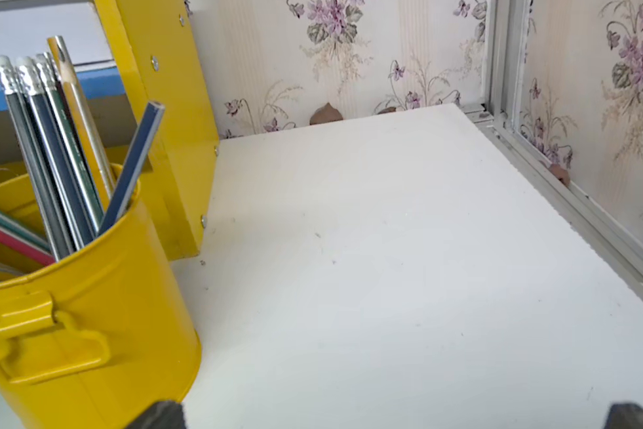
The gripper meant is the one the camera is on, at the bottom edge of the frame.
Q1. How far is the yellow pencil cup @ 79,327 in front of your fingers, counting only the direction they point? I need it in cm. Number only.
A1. 8.0

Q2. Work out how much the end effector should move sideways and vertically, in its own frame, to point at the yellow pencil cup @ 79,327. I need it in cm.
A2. 13.4 to the left / 5.4 down

